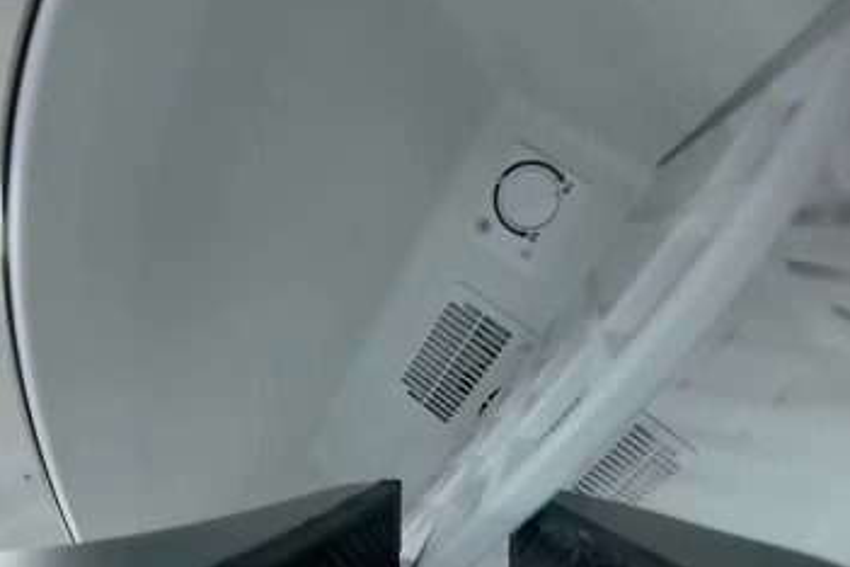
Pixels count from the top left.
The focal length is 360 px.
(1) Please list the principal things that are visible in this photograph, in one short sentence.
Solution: A round control, slotted vents, a translucent pale panel or shelf, and two dark gripper fingers are visible.
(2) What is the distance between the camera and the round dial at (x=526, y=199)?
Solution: 8.0 inches
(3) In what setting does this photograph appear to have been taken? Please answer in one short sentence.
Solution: The photograph appears to have been taken inside a refrigerator with pale walls.
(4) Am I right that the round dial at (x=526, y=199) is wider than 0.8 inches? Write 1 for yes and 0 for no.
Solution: 1
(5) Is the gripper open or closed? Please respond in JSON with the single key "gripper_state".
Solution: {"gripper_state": "open"}
